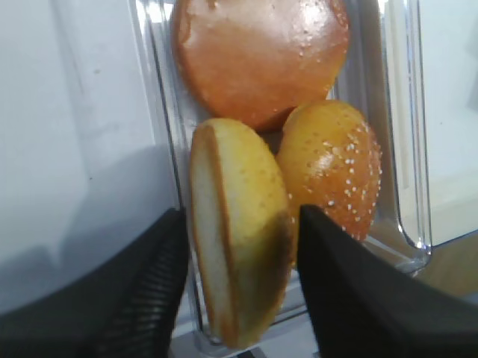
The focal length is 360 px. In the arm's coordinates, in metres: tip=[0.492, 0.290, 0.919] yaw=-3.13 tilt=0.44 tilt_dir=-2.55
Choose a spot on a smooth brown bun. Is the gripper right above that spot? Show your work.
Smooth brown bun: at (256, 59)
Going straight down, the gripper lands at: (243, 246)
Offset right in the image ≈ 0.033 m
Offset up in the image ≈ 0.070 m
Image right, in the arm's axes = (cos(yaw), sin(yaw)) = (cos(-3.13), sin(-3.13)) = (-1.000, -0.012)
Image up, in the arm's axes = (-sin(yaw), cos(yaw)) = (0.012, -1.000)
Move = offset right × image right + offset up × image up = 0.033 × (-1.000, -0.012) + 0.070 × (0.012, -1.000) = (-0.032, -0.070) m
Target = tip + move = (0.492, 0.290) + (-0.032, -0.070) = (0.460, 0.220) m
Distance to move = √((-0.032)² + (-0.070)²) = 0.077 m
Lined up (within 0.02 m)? 0.077 ≥ 0.02, so no
